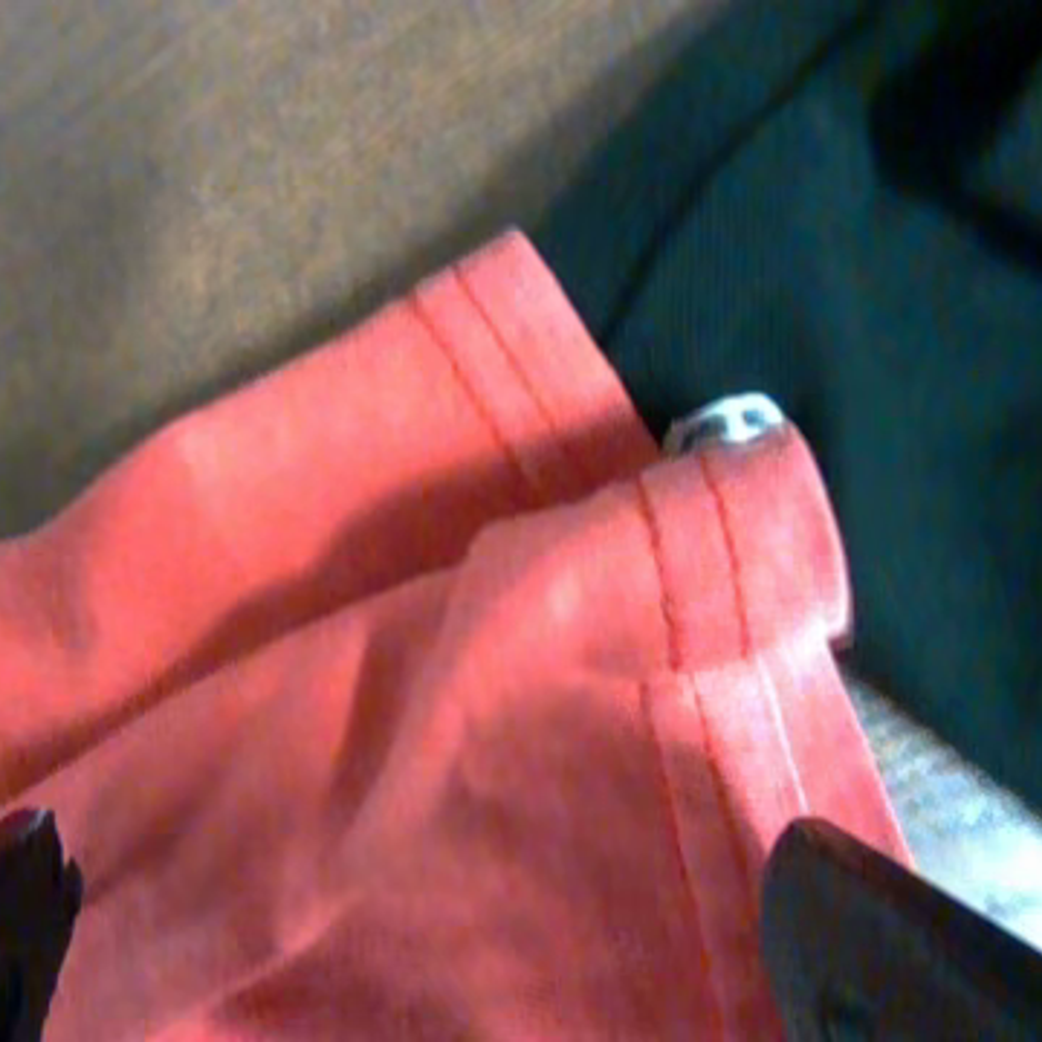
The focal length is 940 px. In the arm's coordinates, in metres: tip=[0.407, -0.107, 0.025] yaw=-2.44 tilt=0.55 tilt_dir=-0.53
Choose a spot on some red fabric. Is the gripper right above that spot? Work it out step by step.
Red fabric: pixel (395, 670)
Where the gripper would land: (432, 837)
Offset right in the image: about -0.004 m
Offset up in the image: about 0.019 m
Image right, in the arm's axes = (cos(yaw), sin(yaw)) = (cos(-2.44), sin(-2.44)) = (-0.764, -0.645)
Image up, in the arm's axes = (-sin(yaw), cos(yaw)) = (0.645, -0.764)
Move = offset right * image right + offset up * image up = -0.004 * (-0.764, -0.645) + 0.019 * (0.645, -0.764) = (0.015, -0.012) m
Goal = tip + move = (0.407, -0.107) + (0.015, -0.012) = (0.422, -0.119) m
Length of the move = sqrt(0.015^2 + (-0.012)^2) = 0.019 m
Lined up (within 0.02 m)? 0.019 < 0.02, so yes
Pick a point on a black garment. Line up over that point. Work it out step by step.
Black garment: pixel (959, 221)
Where the gripper would land: (432, 837)
Offset right in the image: about 0.061 m
Offset up in the image: about 0.072 m
Image right, in the arm's axes = (cos(yaw), sin(yaw)) = (cos(-2.44), sin(-2.44)) = (-0.764, -0.645)
Image up, in the arm's axes = (-sin(yaw), cos(yaw)) = (0.645, -0.764)
Move = offset right * image right + offset up * image up = 0.061 * (-0.764, -0.645) + 0.072 * (0.645, -0.764) = (0.000, -0.094) m
Goal = tip + move = (0.407, -0.107) + (0.000, -0.094) = (0.407, -0.201) m
Length of the move = sqrt(0.000^2 + (-0.094)^2) = 0.094 m
Lined up to begin with (within 0.02 m)? 0.094 >= 0.02, so no
